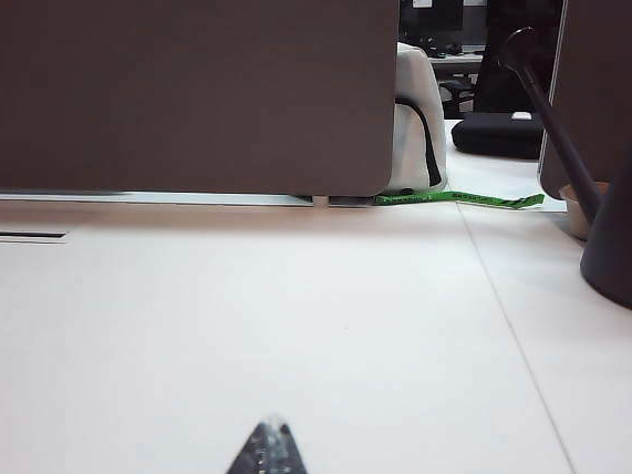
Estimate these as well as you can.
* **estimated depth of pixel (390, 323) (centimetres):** 44.9
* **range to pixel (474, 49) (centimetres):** 376.4
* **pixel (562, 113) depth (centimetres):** 65.7
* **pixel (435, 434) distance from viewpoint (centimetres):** 33.0
